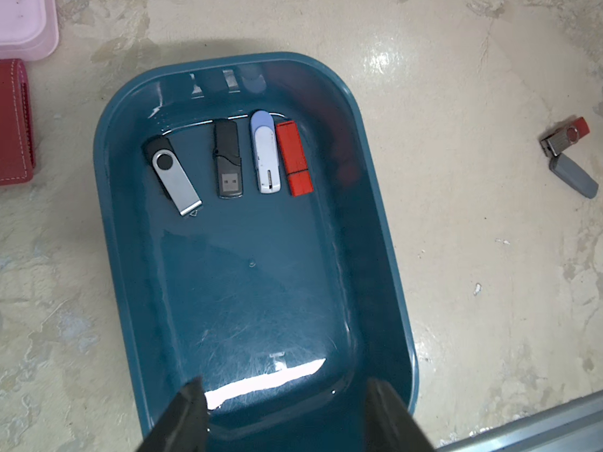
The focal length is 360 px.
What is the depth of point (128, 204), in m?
0.23
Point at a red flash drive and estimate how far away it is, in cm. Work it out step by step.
Pixel: (300, 183)
Endpoints: (284, 122), (302, 194)
Size in pixels = sqrt((302 - 284)**2 + (194 - 122)**2) = 74 px
True size ~ 5.5 cm
Depth = focal length * true size / size in pixels = 360 * 5.5 / 74 = 26.8 cm
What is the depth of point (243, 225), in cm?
27.3
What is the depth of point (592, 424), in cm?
33.2
